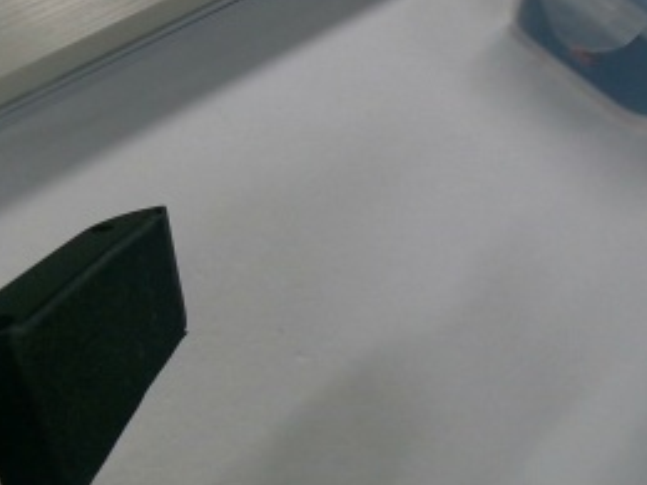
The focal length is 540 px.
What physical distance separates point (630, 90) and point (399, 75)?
87 millimetres

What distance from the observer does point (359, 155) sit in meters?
0.193

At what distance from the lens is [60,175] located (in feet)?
0.644

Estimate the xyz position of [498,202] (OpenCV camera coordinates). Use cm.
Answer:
(6.0, -1.4, 17.8)

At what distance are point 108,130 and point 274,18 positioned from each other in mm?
84

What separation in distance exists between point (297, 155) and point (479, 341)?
91mm

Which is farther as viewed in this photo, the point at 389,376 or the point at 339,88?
the point at 339,88

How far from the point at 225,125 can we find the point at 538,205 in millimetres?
116

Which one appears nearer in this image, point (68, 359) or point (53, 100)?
point (68, 359)

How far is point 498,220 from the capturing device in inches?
6.87

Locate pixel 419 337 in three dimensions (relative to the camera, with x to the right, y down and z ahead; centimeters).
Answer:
(2.8, 2.7, 15.5)

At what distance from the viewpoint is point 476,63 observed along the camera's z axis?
0.215 m

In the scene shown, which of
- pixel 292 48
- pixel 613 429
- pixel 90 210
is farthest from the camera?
pixel 292 48

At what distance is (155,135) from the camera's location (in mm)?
203

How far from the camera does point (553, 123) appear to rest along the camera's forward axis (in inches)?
7.70

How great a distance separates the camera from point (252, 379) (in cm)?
15.2

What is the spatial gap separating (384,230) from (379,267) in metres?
0.014

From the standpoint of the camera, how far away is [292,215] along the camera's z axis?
0.181 m

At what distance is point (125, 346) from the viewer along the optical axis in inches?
3.24

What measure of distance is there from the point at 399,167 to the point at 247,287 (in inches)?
2.63

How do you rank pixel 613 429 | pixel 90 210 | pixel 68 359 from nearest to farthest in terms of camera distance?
1. pixel 68 359
2. pixel 613 429
3. pixel 90 210

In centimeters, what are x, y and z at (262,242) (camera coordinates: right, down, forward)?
(-1.9, 0.0, 17.6)

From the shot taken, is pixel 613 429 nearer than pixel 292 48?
Yes
